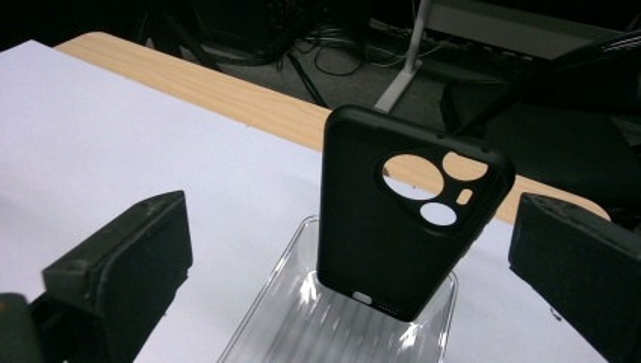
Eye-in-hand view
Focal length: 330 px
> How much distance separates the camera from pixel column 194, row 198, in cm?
31.4 cm
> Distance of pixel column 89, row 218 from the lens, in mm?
295 mm
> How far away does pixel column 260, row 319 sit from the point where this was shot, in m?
0.243 m
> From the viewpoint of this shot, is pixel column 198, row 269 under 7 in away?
no
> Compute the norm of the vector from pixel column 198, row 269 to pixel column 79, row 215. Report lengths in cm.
13.1 cm
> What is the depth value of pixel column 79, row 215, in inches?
11.7 in
